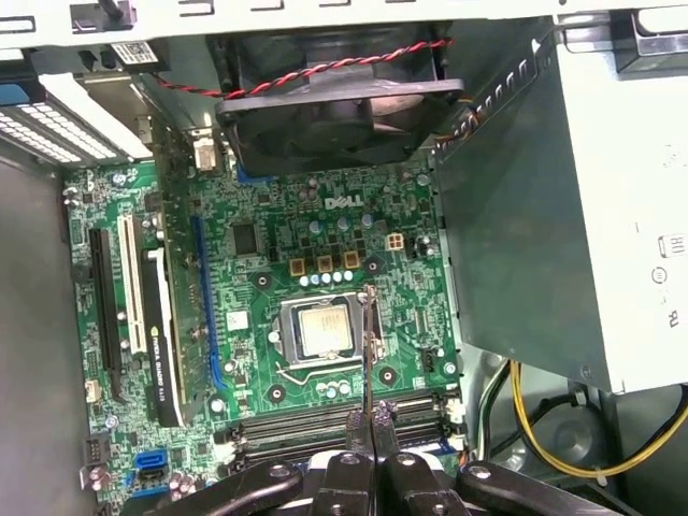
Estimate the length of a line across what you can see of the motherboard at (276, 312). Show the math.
True span ~ 24.4 cm
Edges: (79, 328), (449, 299)
Span in the image = sqrt((449 - 79)**2 + (328 - 299)**2) = 371 px
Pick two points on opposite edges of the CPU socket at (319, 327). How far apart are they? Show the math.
True span ~ 4.7 cm
Edges: (317, 295), (323, 366)
Span in the image = sqrt((323 - 317)**2 + (366 - 295)**2) = 71 px
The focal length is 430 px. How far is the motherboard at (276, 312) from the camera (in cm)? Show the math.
Distance = focal length * true span / span in the image = 430 * 24.4 / 371 = 28.3 cm
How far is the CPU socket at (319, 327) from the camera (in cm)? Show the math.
Distance = focal length * true span / span in the image = 430 * 4.7 / 71 = 28.5 cm
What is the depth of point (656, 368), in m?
0.157
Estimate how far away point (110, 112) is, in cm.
20.5
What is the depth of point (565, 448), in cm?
30.8
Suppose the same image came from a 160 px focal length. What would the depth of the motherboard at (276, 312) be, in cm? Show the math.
Distance = focal length * true span / span in the image = 160 * 24.4 / 371 = 10.5 cm
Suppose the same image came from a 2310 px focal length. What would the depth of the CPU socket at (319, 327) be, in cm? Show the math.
Distance = focal length * true span / span in the image = 2310 * 4.7 / 71 = 152.9 cm
